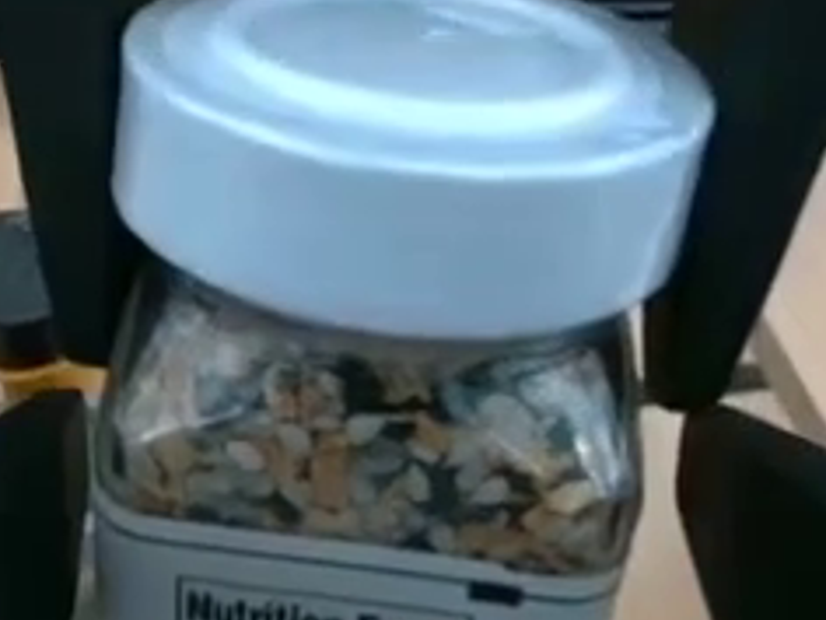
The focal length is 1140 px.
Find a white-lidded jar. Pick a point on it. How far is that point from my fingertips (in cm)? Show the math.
Where the fingertips would meet: pixel (395, 448), depth ≈ 10.9 cm
White-lidded jar: pixel (407, 138), depth ≈ 7.2 cm
Ahead = object depth - fingertip depth = 7.2 - 10.9 = -3.7 cm
Right of the fingertips ≈ -0.3 cm
Down from the fingertips ≈ -2.6 cm
Distance = sqrt(ahead^2 + right^2 + down^2) = sqrt((-3.7)^2 + (-0.3)^2 + (-2.6)^2) = 4.5 cm
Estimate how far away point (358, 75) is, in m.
0.080
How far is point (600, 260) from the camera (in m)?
0.074
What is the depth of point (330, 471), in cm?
8.0
